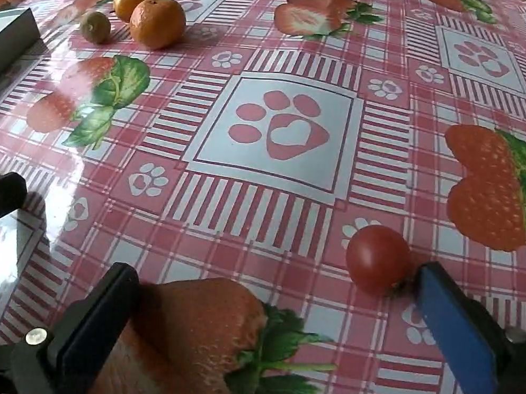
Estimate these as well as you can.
> how far away is the small red tomato at pixel (378, 257) from the camera in this shot
Give it in centimetres. Leave out the unit.
9.9
> Ignore everything else; how wide is the small red tomato at pixel (378, 257) in centimetres? Leave out the unit.
2.2
> Checking: how far is the orange at pixel (157, 24) from my camera right now in centimetres? Leave out the unit.
18.1
> distance the small red tomato at pixel (378, 257) and the orange at pixel (157, 24)
Give it in centimetres. Leave out the unit.
18.3
